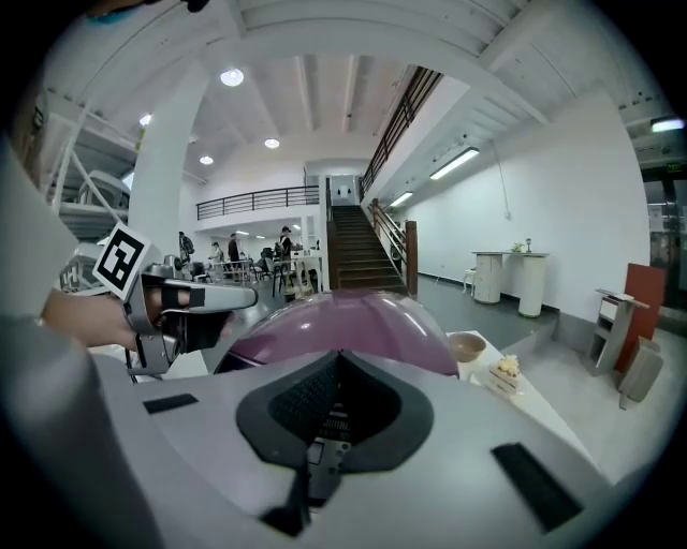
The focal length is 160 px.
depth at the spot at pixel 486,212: 7.0 feet
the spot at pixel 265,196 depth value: 20.0 feet
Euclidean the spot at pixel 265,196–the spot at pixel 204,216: 10.2 feet
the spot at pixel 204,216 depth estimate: 19.0 feet
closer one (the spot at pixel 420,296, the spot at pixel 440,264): the spot at pixel 420,296
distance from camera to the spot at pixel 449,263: 10.9 feet
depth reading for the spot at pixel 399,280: 10.0 feet
